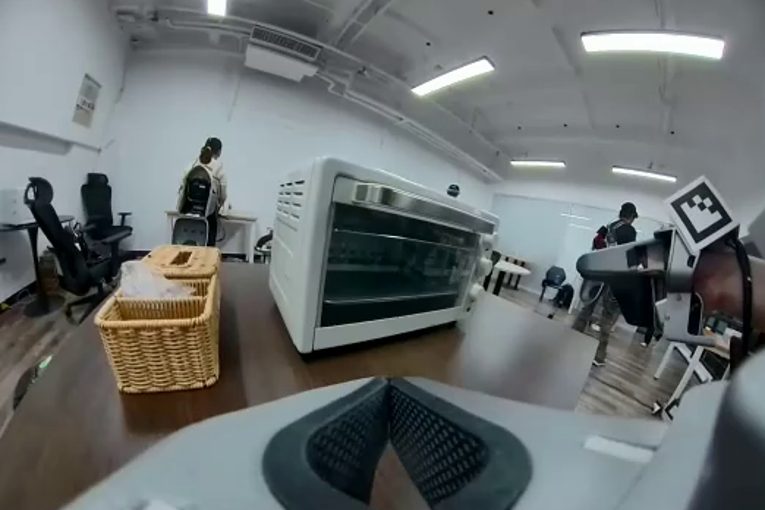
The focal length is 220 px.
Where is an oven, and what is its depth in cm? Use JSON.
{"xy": [387, 258], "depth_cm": 33.2}
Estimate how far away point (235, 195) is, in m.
2.802
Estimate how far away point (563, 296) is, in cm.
409.0
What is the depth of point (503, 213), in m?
5.770
